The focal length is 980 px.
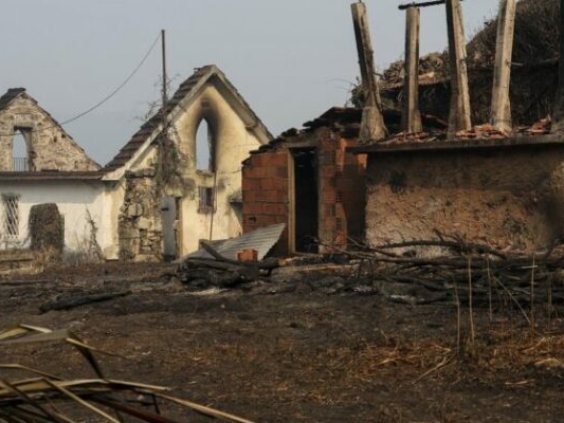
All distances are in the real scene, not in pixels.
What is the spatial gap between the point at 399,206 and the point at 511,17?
2.88 m

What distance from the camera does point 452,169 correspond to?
12393 millimetres

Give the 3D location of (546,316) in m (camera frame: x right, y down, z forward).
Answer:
(1.98, 0.79, 7.35)

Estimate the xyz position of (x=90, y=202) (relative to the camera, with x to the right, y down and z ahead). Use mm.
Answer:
(-5441, -255, 27890)

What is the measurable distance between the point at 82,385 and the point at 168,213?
2279cm

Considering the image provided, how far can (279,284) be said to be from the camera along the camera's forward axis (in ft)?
35.1

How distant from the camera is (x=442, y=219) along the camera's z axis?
41.3 ft

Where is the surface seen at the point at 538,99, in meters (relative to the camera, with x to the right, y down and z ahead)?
(3.94, -1.72, 15.09)

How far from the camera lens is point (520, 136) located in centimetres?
1139

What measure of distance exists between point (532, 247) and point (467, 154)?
4.78 ft

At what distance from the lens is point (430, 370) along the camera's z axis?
5.79 metres

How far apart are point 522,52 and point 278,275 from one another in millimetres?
6182

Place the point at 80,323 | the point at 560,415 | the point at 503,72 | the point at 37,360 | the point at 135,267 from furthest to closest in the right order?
the point at 135,267 → the point at 503,72 → the point at 80,323 → the point at 37,360 → the point at 560,415

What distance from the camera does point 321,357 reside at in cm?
649

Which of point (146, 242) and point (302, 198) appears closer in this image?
point (302, 198)

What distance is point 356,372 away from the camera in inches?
234

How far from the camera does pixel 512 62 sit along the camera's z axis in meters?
14.9

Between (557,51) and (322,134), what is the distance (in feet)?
12.3

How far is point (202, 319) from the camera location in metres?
8.74

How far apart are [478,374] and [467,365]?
0.76 ft

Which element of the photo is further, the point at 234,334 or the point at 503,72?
the point at 503,72

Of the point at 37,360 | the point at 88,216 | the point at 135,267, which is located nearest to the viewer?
the point at 37,360

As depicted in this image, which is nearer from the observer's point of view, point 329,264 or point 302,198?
point 329,264
